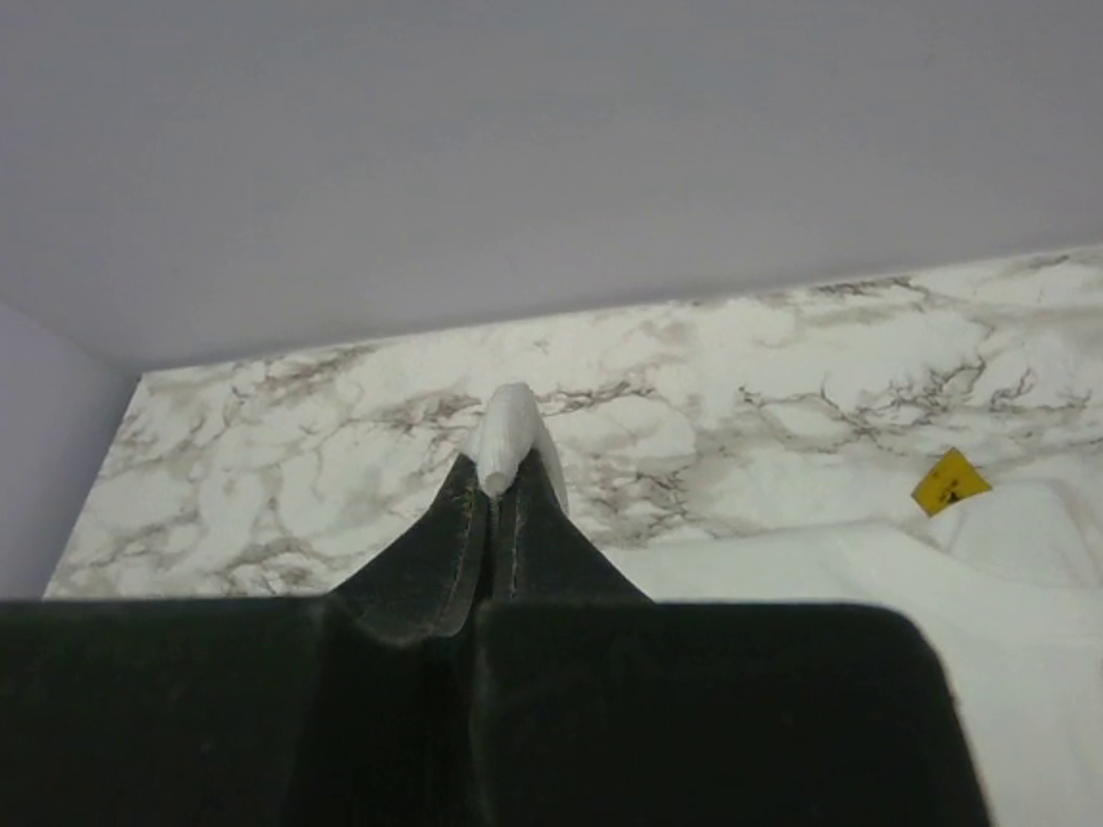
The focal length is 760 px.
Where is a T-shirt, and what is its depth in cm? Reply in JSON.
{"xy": [1031, 614], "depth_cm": 38.5}
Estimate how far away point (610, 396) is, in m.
0.56
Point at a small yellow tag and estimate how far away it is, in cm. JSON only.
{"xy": [954, 480], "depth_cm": 43.1}
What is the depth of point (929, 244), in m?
0.50
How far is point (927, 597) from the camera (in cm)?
40.6
